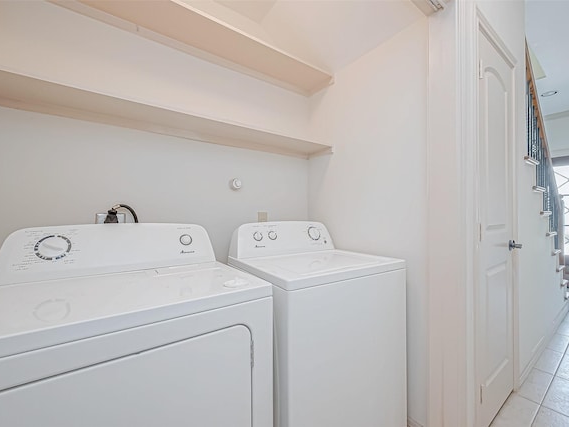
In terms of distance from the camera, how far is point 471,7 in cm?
116

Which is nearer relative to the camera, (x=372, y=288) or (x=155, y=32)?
(x=372, y=288)

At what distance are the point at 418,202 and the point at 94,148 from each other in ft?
5.58

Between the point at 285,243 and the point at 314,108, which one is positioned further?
the point at 314,108

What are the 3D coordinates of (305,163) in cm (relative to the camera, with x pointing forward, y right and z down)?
(208, 18, -41)

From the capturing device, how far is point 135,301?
73 centimetres

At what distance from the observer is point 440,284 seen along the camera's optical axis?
1.15 metres

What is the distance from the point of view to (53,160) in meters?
1.27

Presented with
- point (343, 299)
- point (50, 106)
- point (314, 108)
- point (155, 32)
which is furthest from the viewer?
point (314, 108)

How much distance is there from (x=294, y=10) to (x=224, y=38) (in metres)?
0.57

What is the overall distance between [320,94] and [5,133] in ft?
5.97

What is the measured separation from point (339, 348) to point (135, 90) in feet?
5.49

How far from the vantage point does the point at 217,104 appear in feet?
5.53

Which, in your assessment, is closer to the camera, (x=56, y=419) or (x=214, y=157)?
(x=56, y=419)

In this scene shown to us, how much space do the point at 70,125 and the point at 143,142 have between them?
310 mm

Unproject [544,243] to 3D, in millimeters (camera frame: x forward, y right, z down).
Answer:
(1990, 2177, 251)

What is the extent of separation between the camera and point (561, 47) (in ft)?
7.71

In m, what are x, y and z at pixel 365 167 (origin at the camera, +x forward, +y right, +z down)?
(1.59, 0.52, -0.29)

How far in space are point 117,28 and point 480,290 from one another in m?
2.32

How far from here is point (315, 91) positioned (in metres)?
2.03

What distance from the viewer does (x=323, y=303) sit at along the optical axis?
98cm

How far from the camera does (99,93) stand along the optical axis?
3.70 ft

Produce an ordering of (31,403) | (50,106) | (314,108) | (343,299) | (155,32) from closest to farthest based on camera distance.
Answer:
(31,403) → (343,299) → (50,106) → (155,32) → (314,108)
